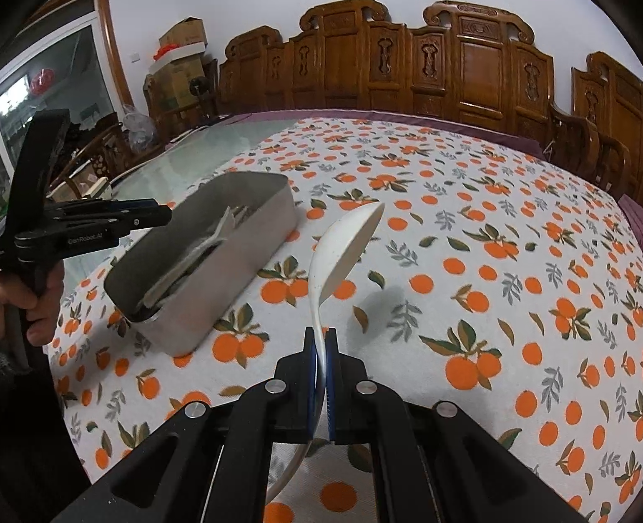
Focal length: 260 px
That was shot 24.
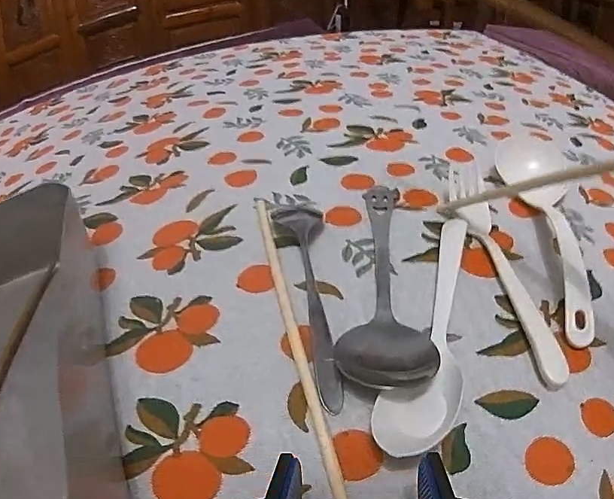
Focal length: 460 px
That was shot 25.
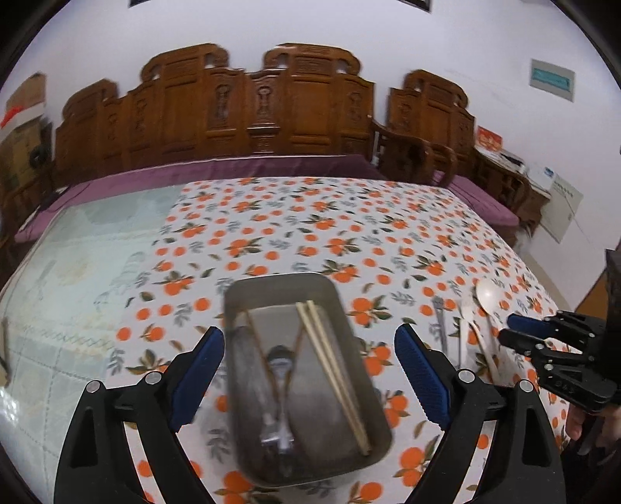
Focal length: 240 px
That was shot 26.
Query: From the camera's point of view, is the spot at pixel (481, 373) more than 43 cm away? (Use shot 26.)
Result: no
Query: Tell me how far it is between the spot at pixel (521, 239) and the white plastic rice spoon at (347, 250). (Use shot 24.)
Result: roughly 24.0 cm
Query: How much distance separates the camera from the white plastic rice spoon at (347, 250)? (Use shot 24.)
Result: roughly 11.5 cm
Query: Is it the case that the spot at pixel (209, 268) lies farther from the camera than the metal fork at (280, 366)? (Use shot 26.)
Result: yes
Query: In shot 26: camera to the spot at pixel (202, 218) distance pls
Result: roughly 43.9 cm
